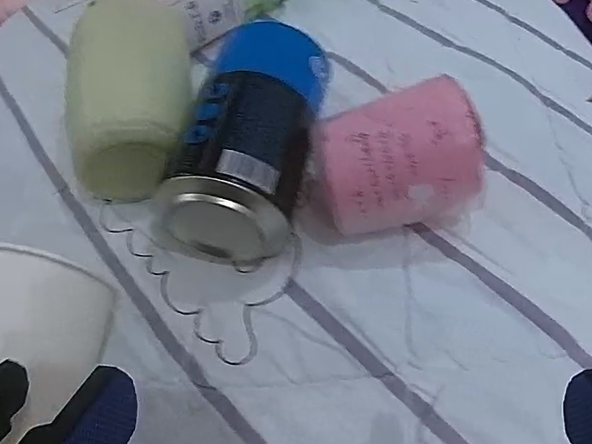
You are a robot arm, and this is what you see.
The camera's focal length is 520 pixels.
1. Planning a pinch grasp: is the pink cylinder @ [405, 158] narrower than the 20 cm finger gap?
yes
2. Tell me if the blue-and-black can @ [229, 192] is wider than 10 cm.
no
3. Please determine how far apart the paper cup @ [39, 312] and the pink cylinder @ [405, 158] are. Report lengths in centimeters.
16.2
